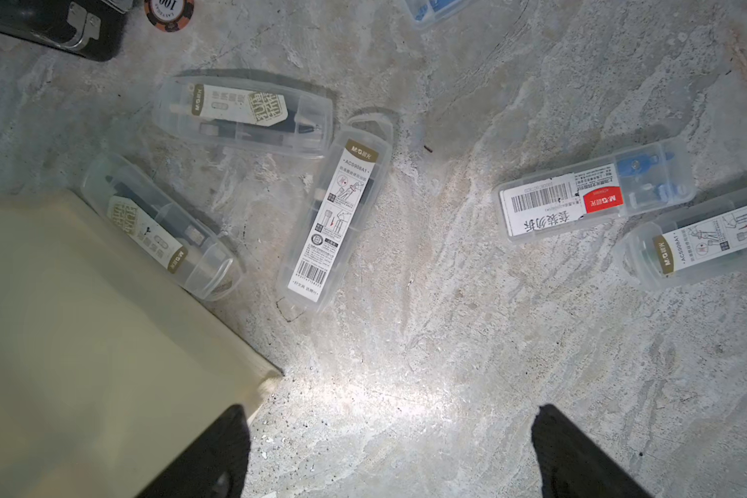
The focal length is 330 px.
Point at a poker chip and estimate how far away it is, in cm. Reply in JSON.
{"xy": [170, 2], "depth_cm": 26.4}
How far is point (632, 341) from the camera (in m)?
0.246
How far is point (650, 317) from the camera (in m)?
0.245
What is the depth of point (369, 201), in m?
0.244
